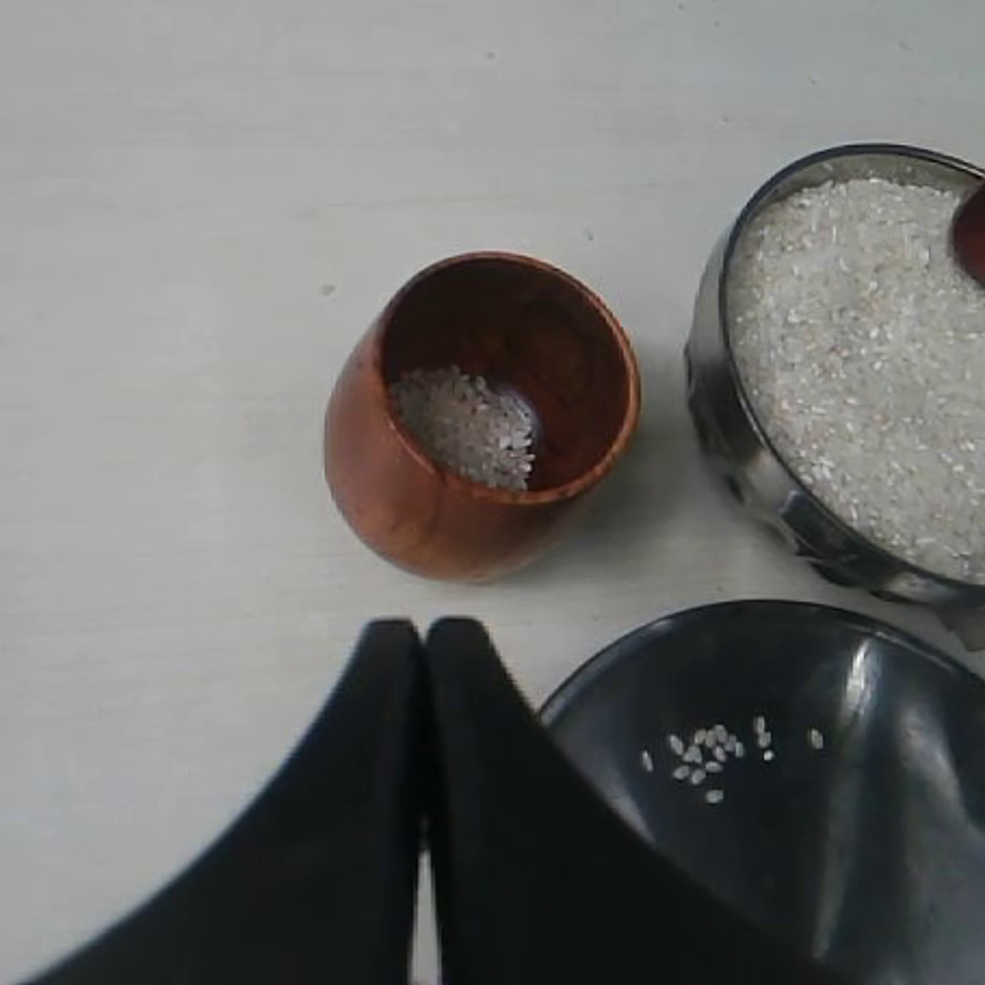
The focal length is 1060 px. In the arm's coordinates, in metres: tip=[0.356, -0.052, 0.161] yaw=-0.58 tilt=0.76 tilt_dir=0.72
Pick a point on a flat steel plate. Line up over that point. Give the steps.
Flat steel plate: at (888, 858)
Spot straight below the gripper: (248, 772)
Error right in the picture ≈ 0.179 m
Error up in the picture ≈ -0.019 m
Picture right, in the arm's axes = (cos(yaw), sin(yaw)) = (cos(-0.58), sin(-0.58)) = (0.836, -0.548)
Picture up, in the arm's axes = (-sin(yaw), cos(yaw)) = (0.548, 0.836)
Move = error right × picture right + error up × picture up = 0.179 × (0.836, -0.548) + (-0.019) × (0.548, 0.836) = (0.139, -0.114) m
Goal = tip + move = (0.356, -0.052) + (0.139, -0.114) = (0.495, -0.166) m
Length of the move = √(0.139² + (-0.114)²) = 0.180 m
Lined up to begin with (within 0.02 m)? 0.180 ≥ 0.02, so no
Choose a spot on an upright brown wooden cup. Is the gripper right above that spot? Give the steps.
Upright brown wooden cup: at (444, 498)
Spot straight below the gripper: (248, 772)
Error right in the picture ≈ 0.032 m
Error up in the picture ≈ 0.055 m
Picture right, in the arm's axes = (cos(yaw), sin(yaw)) = (cos(-0.58), sin(-0.58)) = (0.836, -0.548)
Picture up, in the arm's axes = (-sin(yaw), cos(yaw)) = (0.548, 0.836)
Move = error right × picture right + error up × picture up = 0.032 × (0.836, -0.548) + 0.055 × (0.548, 0.836) = (0.057, 0.028) m
Goal = tip + move = (0.356, -0.052) + (0.057, 0.028) = (0.413, -0.024) m
Length of the move = √(0.057² + 0.028²) = 0.064 m
Lined up (within 0.02 m)? 0.064 ≥ 0.02, so no
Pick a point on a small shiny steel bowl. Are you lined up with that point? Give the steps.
Small shiny steel bowl: at (721, 453)
Spot straight below the gripper: (248, 772)
Error right in the picture ≈ 0.119 m
Error up in the picture ≈ 0.084 m
Picture right, in the arm's axes = (cos(yaw), sin(yaw)) = (cos(-0.58), sin(-0.58)) = (0.836, -0.548)
Picture up, in the arm's axes = (-sin(yaw), cos(yaw)) = (0.548, 0.836)
Move = error right × picture right + error up × picture up = 0.119 × (0.836, -0.548) + 0.084 × (0.548, 0.836) = (0.146, 0.005) m
Goal = tip + move = (0.356, -0.052) + (0.146, 0.005) = (0.502, -0.047) m
Length of the move = √(0.146² + 0.005²) = 0.146 m
Lined up (within 0.02 m)? 0.146 ≥ 0.02, so no
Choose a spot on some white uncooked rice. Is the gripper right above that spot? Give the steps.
White uncooked rice: at (910, 377)
Spot straight below the gripper: (248, 772)
Error right in the picture ≈ 0.172 m
Error up in the picture ≈ 0.107 m
Picture right, in the arm's axes = (cos(yaw), sin(yaw)) = (cos(-0.58), sin(-0.58)) = (0.836, -0.548)
Picture up, in the arm's axes = (-sin(yaw), cos(yaw)) = (0.548, 0.836)
Move = error right × picture right + error up × picture up = 0.172 × (0.836, -0.548) + 0.107 × (0.548, 0.836) = (0.202, -0.005) m
Goal = tip + move = (0.356, -0.052) + (0.202, -0.005) = (0.558, -0.057) m
Length of the move = √(0.202² + (-0.005)²) = 0.202 m
Lined up (within 0.02 m)? 0.202 ≥ 0.02, so no
